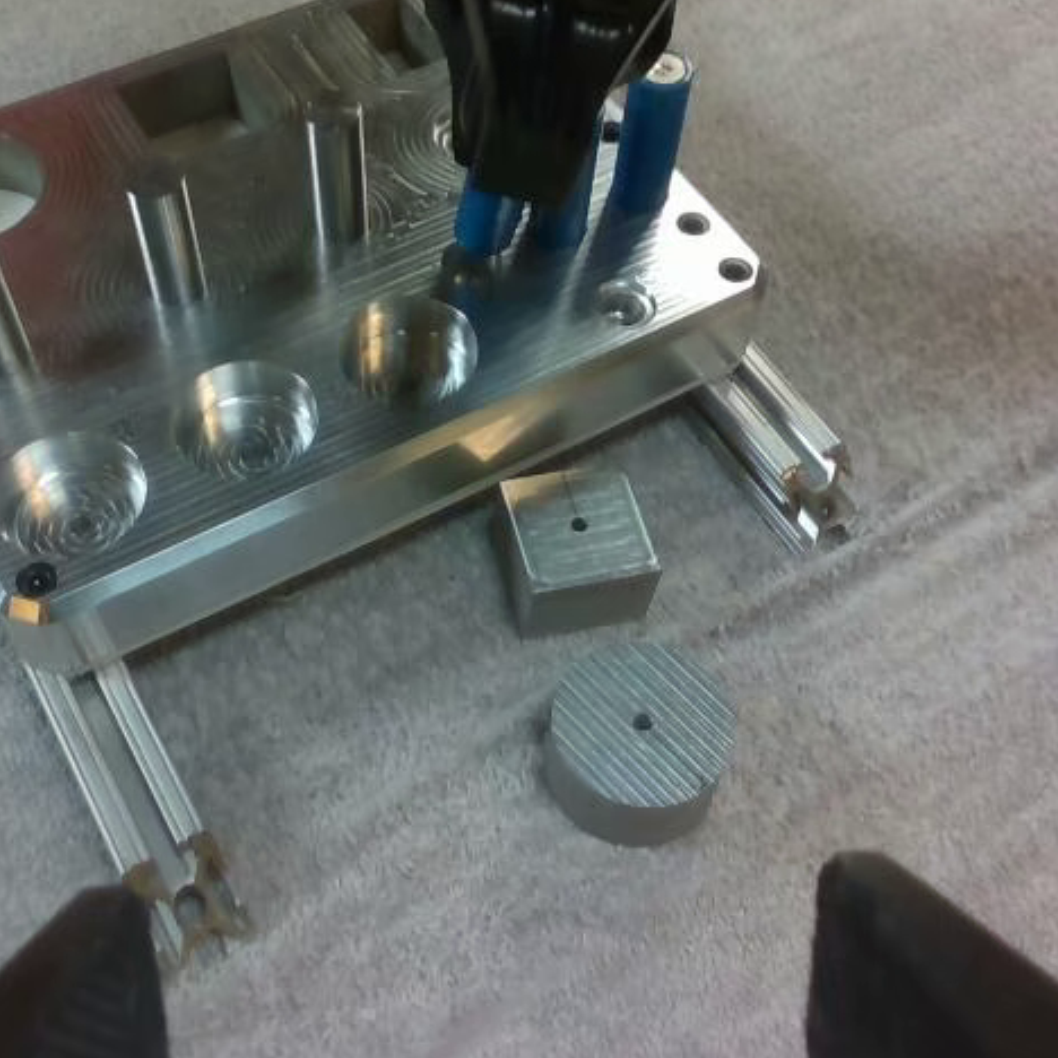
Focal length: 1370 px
Please work out how wide the grey ribbed disc at <640, 742> is. (in centimetres) Just the number.
Answer:
5
More than 2 cm wide: is that true of the grey square block at <570, 534>?
Answer:
Yes
What is the distance between the camera and the blue cylinder at <654, 116>? (in centimetres) Just the number.
Answer:
40
Let me know the depth of the grey ribbed disc at <640, 742>. (in centimetres) Just the number.
Answer:
36
How long is the blue cylinder at <654, 116>, measured along its longest visible side? (in centimetres) Just the number.
Answer:
5
